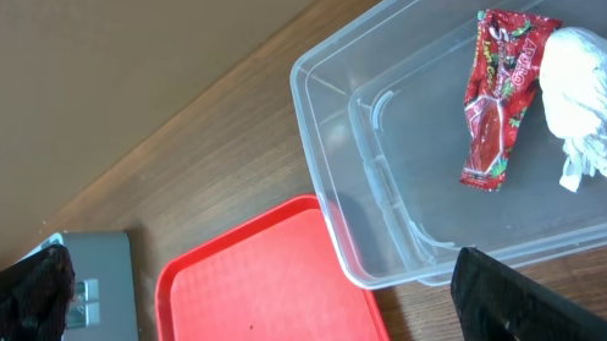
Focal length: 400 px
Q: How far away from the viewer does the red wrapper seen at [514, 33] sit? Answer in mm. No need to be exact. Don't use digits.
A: Two hundred ninety-five millimetres
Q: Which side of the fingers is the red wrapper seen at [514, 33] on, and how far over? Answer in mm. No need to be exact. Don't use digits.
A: One hundred eighty-eight millimetres right
